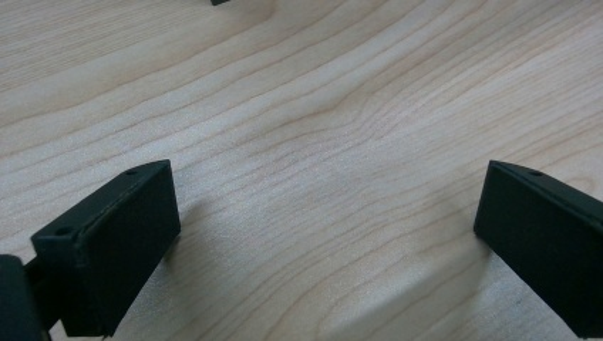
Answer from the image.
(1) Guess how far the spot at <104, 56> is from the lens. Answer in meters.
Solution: Around 0.157 m.
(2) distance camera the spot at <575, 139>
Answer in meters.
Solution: Around 0.141 m.
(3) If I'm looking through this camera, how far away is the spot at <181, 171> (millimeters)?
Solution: Around 130 mm.
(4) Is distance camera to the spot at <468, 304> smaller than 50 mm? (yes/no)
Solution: No.
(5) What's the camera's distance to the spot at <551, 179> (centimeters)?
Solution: Around 7.5 cm.
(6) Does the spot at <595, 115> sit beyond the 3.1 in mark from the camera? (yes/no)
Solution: Yes.
